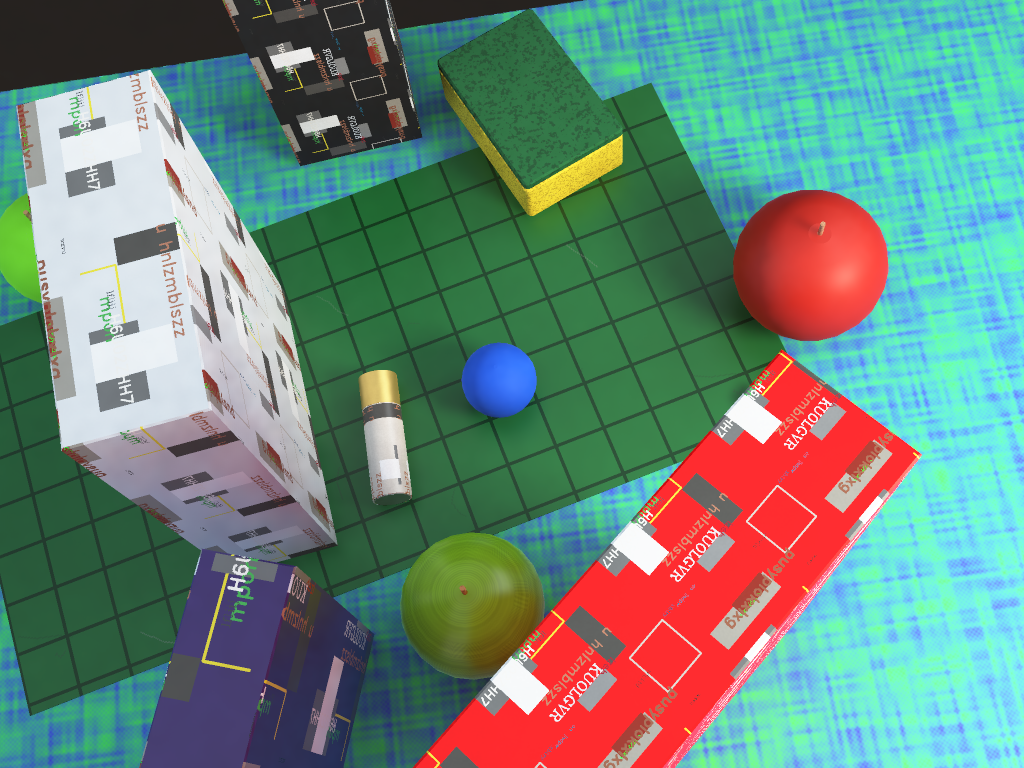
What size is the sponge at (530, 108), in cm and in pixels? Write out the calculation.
Real size: about 10.5 cm
Endpoints: (479, 36), (584, 184)
Size in the image = sqrt((584 - 479)^2 + (184 - 36)^2) = 181 px
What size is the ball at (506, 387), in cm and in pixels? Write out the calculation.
Real size: about 3.9 cm
Endpoints: (473, 354), (525, 406)
Size in the image = sqrt((525 - 473)^2 + (406 - 354)^2) = 74 px
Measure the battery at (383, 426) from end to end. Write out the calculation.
Real size: about 7.3 cm
Endpoints: (377, 370), (393, 504)
Size in the image = sqrt((393 - 377)^2 + (504 - 370)^2) = 135 px
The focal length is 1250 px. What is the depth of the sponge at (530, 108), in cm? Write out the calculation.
Distance = focal length * real size / size in the image = 1250 * 10.5 / 181 = 72.5 cm
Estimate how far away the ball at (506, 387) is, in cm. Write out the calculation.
Distance = focal length * real size / size in the image = 1250 * 3.9 / 74 = 65.9 cm
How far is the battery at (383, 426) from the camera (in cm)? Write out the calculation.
Distance = focal length * real size / size in the image = 1250 * 7.3 / 135 = 67.6 cm
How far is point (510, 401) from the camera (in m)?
0.651
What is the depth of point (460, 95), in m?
0.710
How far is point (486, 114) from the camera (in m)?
0.703
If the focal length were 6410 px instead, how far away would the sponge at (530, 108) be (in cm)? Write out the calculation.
Distance = focal length * real size / size in the image = 6410 * 10.5 / 181 = 371.9 cm
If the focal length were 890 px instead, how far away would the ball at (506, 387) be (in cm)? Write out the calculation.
Distance = focal length * real size / size in the image = 890 * 3.9 / 74 = 46.9 cm
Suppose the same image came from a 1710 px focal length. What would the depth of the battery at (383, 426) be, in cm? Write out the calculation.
Distance = focal length * real size / size in the image = 1710 * 7.3 / 135 = 92.5 cm
